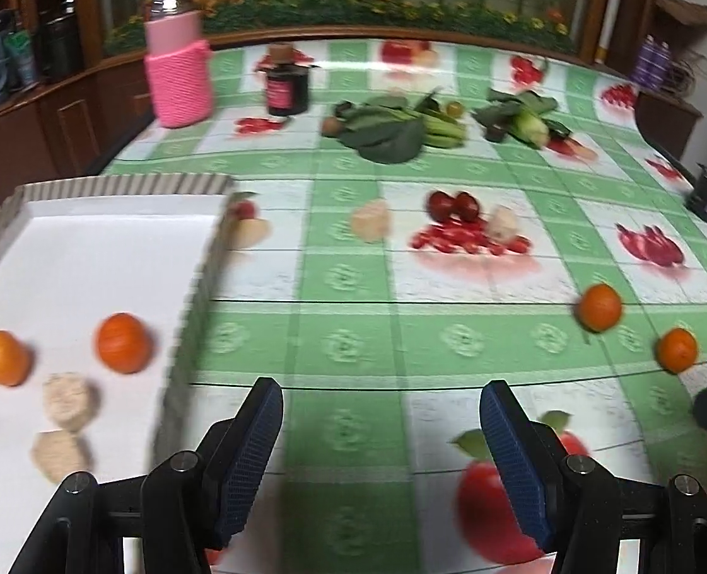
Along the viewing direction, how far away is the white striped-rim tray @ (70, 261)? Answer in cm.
About 23.9 centimetres.
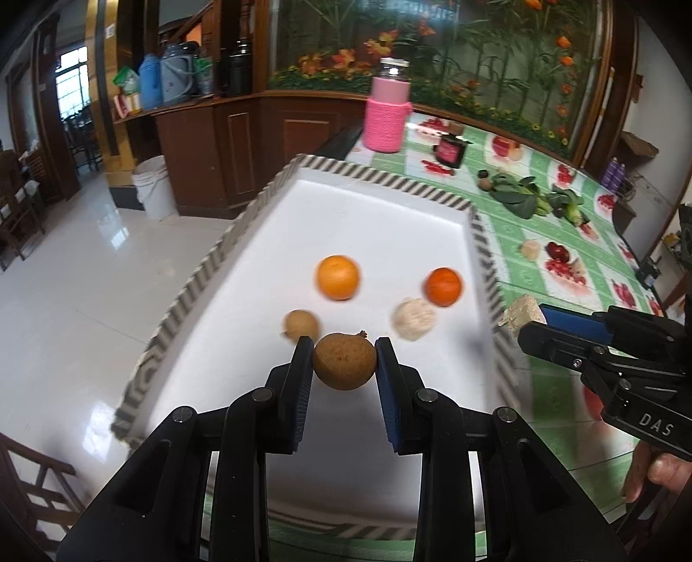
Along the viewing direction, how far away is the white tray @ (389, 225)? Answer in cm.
About 28.2 centimetres.
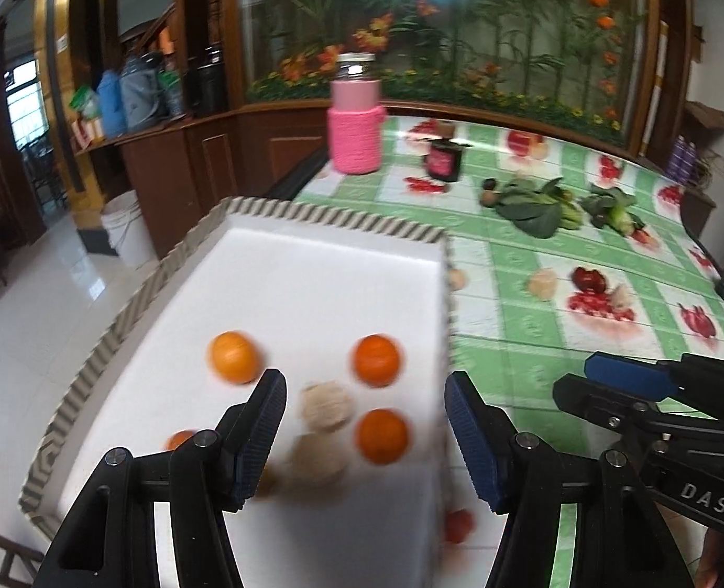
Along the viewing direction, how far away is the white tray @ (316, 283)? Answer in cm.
About 26.7 centimetres.
